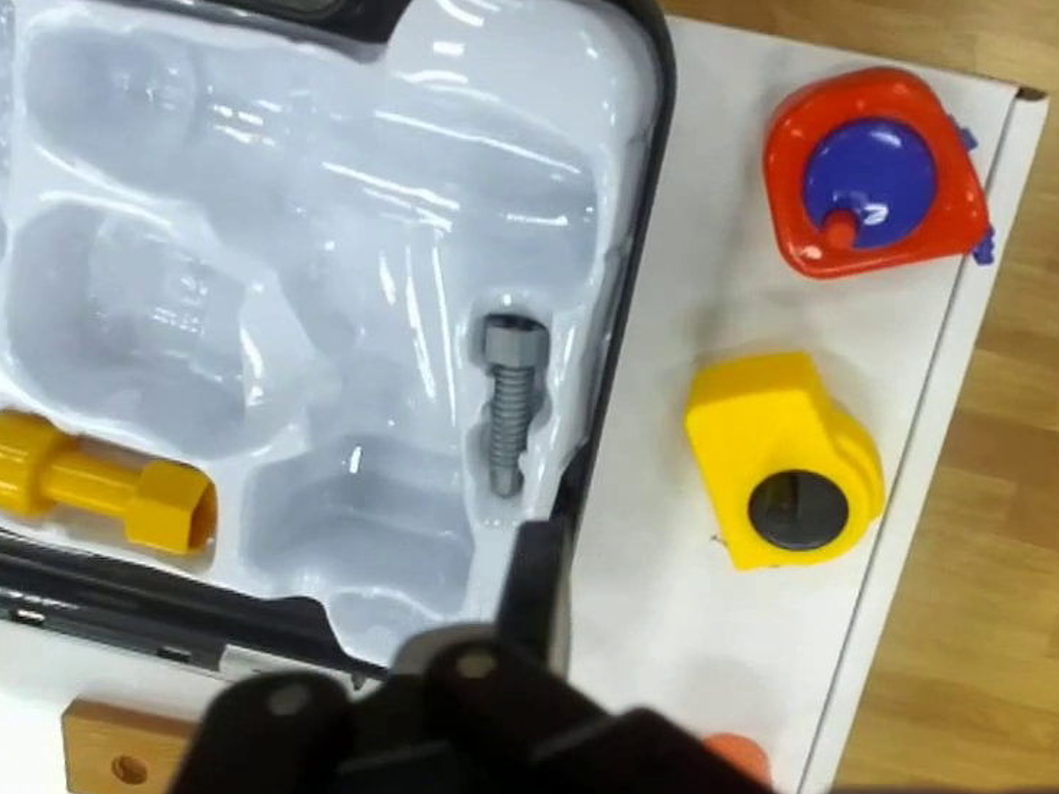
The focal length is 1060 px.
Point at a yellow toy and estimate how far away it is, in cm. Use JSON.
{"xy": [788, 460], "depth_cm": 31.1}
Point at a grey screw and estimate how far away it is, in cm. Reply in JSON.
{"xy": [513, 335], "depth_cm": 28.4}
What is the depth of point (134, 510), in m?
0.309
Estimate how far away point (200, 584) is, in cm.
34.0
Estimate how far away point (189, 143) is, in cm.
30.7
